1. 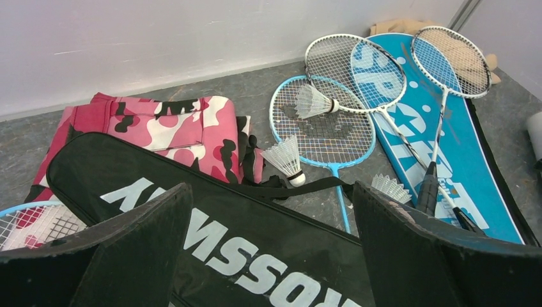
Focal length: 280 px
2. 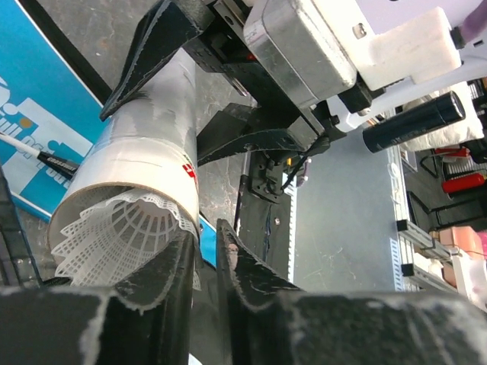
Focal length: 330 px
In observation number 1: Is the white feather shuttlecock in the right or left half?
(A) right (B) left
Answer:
(A) right
